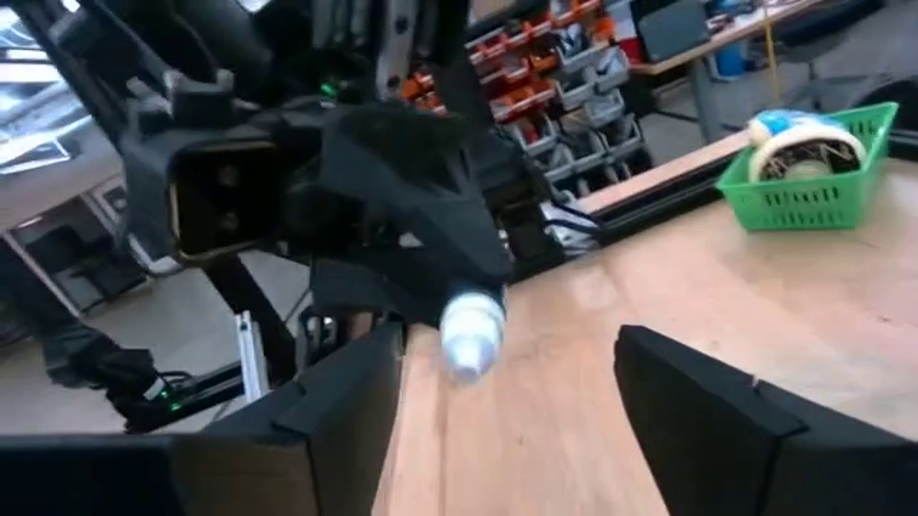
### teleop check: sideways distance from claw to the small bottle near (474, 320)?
0.007 m to the left.

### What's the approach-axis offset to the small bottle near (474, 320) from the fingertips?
0.014 m.

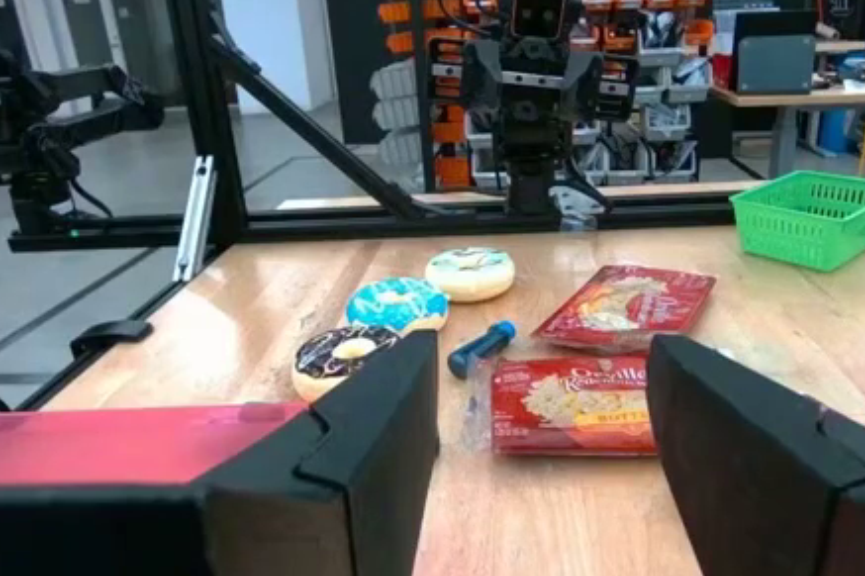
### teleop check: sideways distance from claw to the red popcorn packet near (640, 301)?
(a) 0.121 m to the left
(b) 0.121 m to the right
(b)

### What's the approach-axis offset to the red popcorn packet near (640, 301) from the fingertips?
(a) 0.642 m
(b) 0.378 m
(b)

